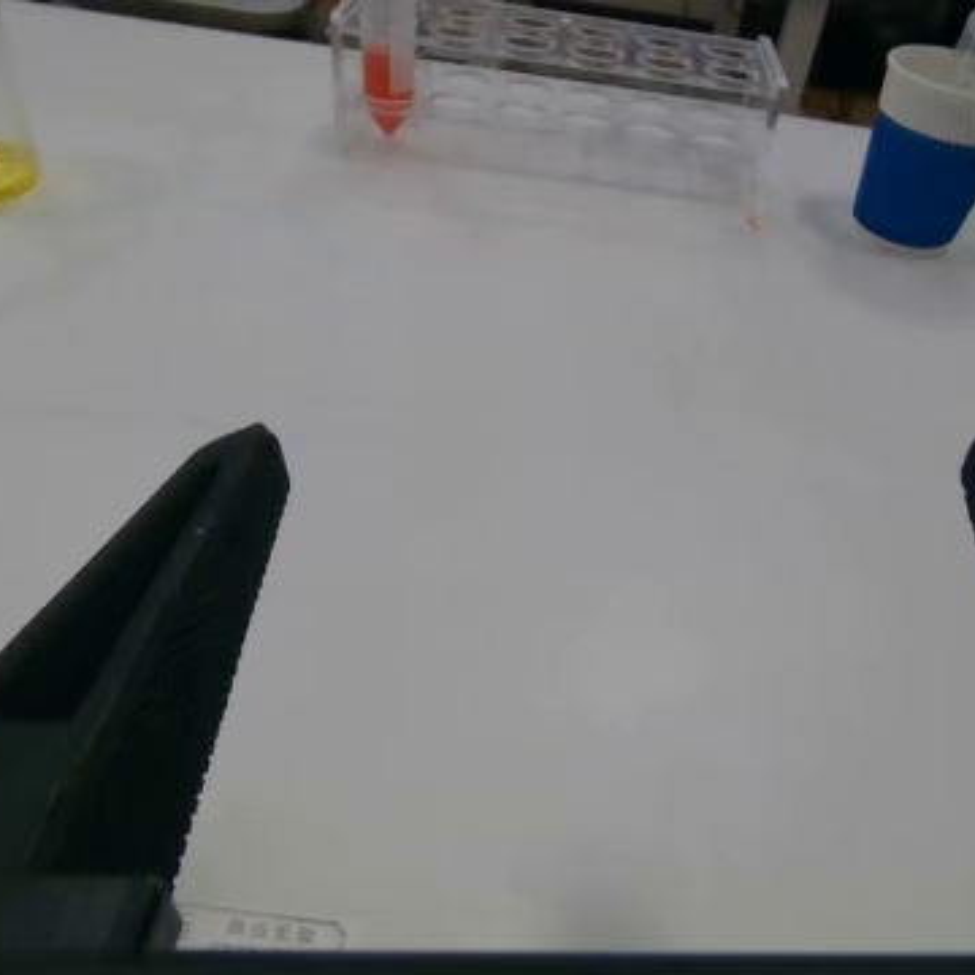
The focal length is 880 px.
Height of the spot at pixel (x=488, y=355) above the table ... 0 inches
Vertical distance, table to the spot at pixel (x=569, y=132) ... 1 inch
